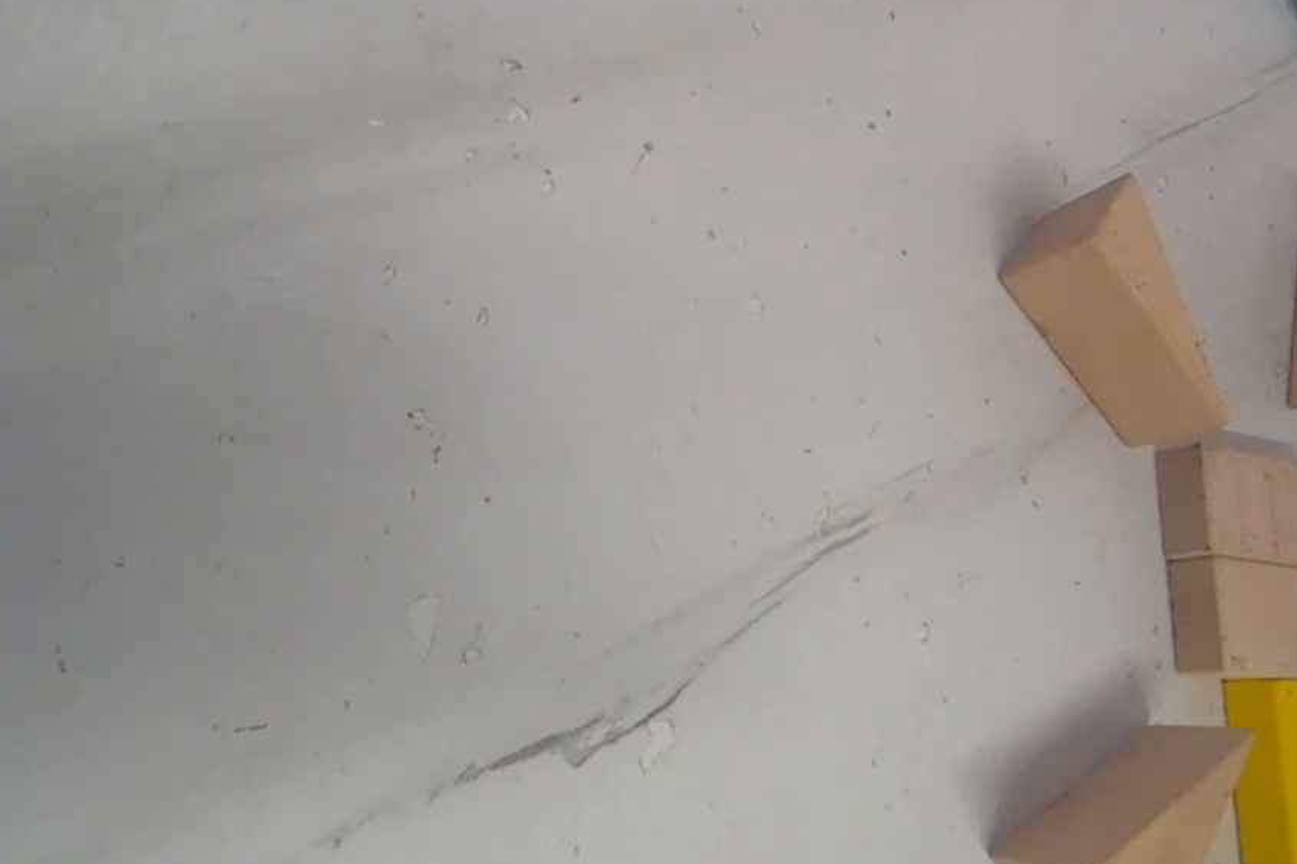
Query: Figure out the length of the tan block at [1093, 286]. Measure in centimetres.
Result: 6.6cm end to end.
